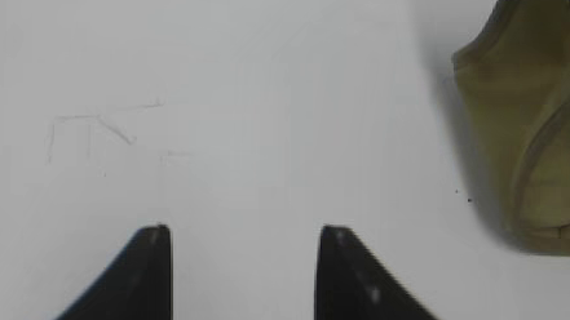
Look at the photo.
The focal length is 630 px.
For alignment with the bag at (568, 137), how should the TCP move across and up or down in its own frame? Right by 121 mm; down by 21 mm.
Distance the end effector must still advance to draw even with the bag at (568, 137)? 118 mm.
